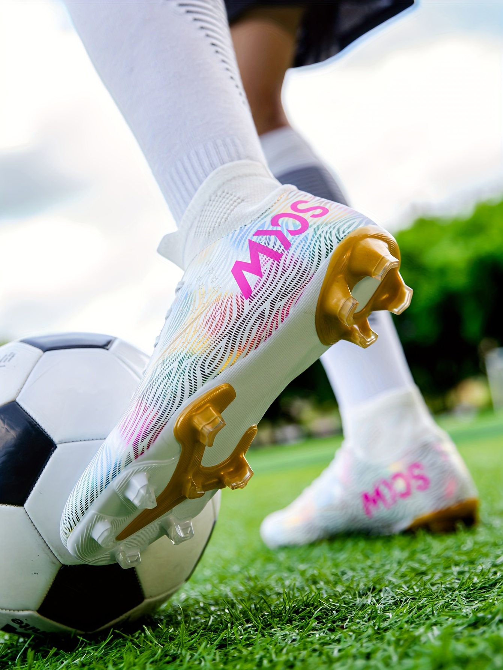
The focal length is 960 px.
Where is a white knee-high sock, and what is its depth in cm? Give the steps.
Position in the image: (341, 357)
Edges: (287, 127), (375, 397)
Apparent size = √((375 − 287)² + (397 − 127)²) = 284 px
Physical size ≈ 28.2 cm
Distance from the camera = focal length × physical size / apparent size = 960 × 28.2 / 284 = 95.3 cm
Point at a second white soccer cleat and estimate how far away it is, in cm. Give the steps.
Position in the image: (383, 479)
Edges: (260, 533), (453, 447)
Apparent size = √((453 − 260)² + (533 − 447)²) = 211 px
Physical size ≈ 20.7 cm
Distance from the camera = focal length × physical size / apparent size = 960 × 20.7 / 211 = 94.2 cm
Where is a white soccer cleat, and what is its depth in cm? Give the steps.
Position in the image: (232, 359)
Edges: (81, 560), (342, 208)
Apparent size = √((342 − 81)² + (560 − 208)²) = 438 px
Physical size ≈ 28.7 cm
Distance from the camera = focal length × physical size / apparent size = 960 × 28.7 / 438 = 62.9 cm
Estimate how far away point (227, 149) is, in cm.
67.1
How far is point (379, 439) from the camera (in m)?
0.941
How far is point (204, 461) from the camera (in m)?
0.628
